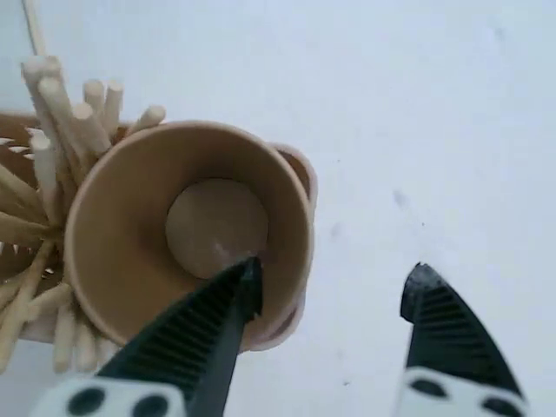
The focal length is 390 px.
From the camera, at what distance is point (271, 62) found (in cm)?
30.3

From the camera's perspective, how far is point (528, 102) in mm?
335

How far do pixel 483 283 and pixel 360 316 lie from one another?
0.105 m

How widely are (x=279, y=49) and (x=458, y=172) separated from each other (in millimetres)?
173

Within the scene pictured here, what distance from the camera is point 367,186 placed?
30.7 centimetres

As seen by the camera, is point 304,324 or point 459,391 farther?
point 304,324

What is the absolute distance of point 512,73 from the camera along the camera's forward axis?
1.099 ft

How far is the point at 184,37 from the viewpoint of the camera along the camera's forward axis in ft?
0.969

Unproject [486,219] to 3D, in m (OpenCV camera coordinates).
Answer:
(0.162, 0.009, 0.319)

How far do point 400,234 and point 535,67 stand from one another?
0.192 metres

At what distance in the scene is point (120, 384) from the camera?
7.6cm

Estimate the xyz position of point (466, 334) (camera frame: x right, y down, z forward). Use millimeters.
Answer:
(42, 29, 92)

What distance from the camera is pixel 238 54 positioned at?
300 mm

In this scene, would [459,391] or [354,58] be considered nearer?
[459,391]

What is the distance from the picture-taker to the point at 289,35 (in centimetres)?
30.7

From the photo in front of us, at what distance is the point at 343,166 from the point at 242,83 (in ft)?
0.328

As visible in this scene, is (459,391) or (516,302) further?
(516,302)

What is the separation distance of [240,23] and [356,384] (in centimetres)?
28.7

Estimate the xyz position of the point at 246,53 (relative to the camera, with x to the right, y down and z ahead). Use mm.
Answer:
(-31, -119, 301)

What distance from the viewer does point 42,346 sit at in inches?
10.23

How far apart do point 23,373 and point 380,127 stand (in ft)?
1.014
